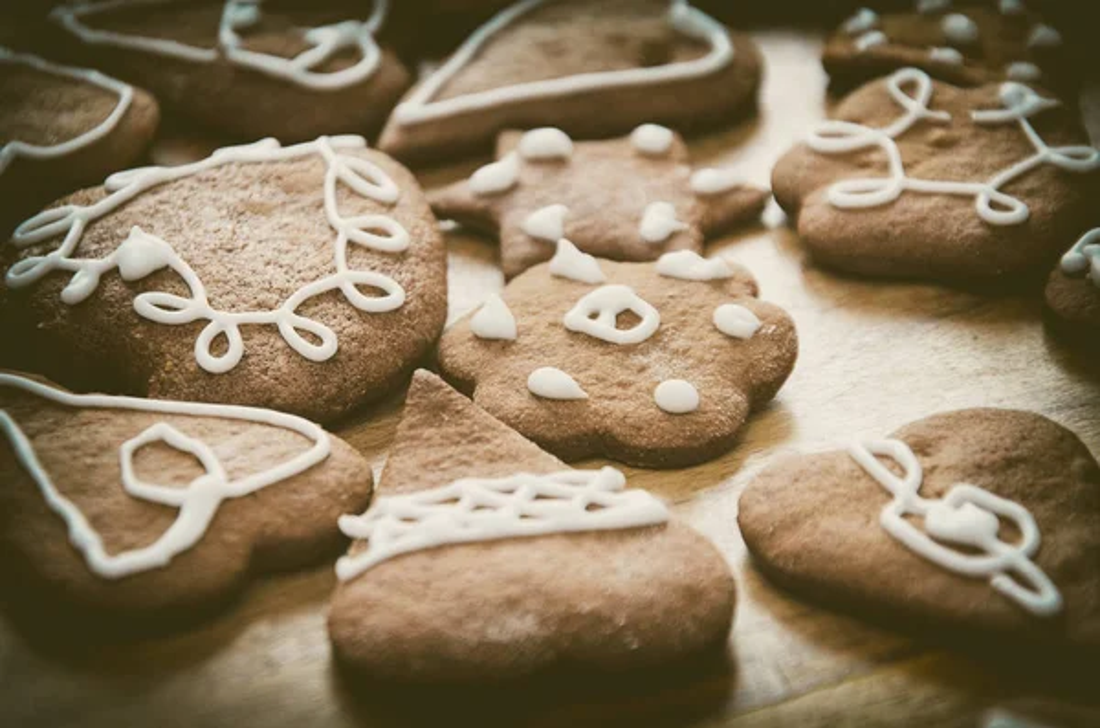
Q1. Which object, the flower-shaped gingerbread cookie at <624, 354> or the spot at <450, 134>, has more distance to the camera?
A1. spot at <450, 134>

Q2. Could you estimate how far the white icing decoration at <497, 512> is from the camera in inches? Just the number.
A2. 11.0

Q3. The icing dot at <692, 266> vs the decorated cookie with white piping at <516, 562>, which is nearer the lens?
A3. decorated cookie with white piping

Q4. Camera distance of the spot at <990, 319> in inches? Just the number.
A4. 12.9

Q5. From the white icing decoration at <497, 512>, how far is the decorated cookie with white piping at <516, 562> in inches? Just the number.
A5. 0.4

Q6. Please compute the straight-line distance between the flower-shaped gingerbread cookie at <624, 354> and the icing dot at <692, 266>. Give it in inches. Just the number.
A6. 0.9

Q7. Give an estimate of the distance between the spot at <1005, 362> and the spot at <450, 134>. Give it in inches. Just the number.
A7. 4.6

